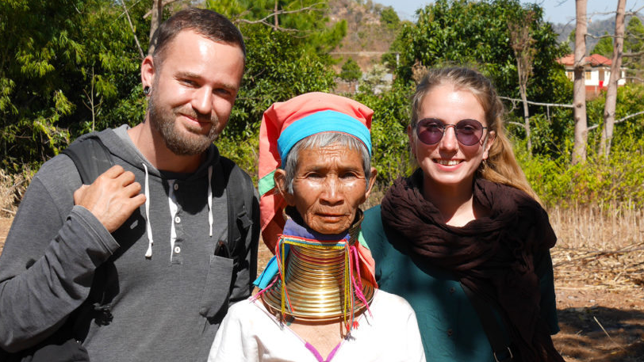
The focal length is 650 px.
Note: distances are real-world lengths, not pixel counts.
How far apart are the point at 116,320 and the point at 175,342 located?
19cm

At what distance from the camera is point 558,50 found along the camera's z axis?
46.4ft

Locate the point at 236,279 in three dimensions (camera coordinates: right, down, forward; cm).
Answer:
(-30, 35, 229)

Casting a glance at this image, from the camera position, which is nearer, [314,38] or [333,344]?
[333,344]

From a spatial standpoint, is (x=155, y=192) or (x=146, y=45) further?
(x=146, y=45)

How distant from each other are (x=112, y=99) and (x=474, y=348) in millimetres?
13025

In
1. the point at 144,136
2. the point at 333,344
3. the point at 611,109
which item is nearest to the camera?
the point at 333,344

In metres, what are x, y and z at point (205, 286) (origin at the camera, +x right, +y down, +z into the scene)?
(-0.38, 0.34, 2.10)

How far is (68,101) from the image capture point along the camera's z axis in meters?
13.3

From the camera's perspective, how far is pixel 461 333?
7.49 feet

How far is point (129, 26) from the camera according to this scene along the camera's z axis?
14.4m

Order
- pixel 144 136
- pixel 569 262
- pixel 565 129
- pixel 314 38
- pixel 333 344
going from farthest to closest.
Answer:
1. pixel 314 38
2. pixel 565 129
3. pixel 569 262
4. pixel 144 136
5. pixel 333 344

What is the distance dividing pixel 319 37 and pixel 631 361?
24.9 m

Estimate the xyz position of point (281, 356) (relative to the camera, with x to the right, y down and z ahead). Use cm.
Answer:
(-11, 48, 177)

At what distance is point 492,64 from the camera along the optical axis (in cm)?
1376

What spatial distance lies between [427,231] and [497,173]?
0.49 meters

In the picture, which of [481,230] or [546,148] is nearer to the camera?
[481,230]

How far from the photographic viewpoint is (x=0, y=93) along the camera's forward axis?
12241mm

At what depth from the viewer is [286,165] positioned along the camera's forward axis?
1922 millimetres

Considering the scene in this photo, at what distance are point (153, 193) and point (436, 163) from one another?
100 cm

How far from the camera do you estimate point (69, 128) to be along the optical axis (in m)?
14.0

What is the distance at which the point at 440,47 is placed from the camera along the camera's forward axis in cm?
1418

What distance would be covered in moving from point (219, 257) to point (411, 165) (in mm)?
999
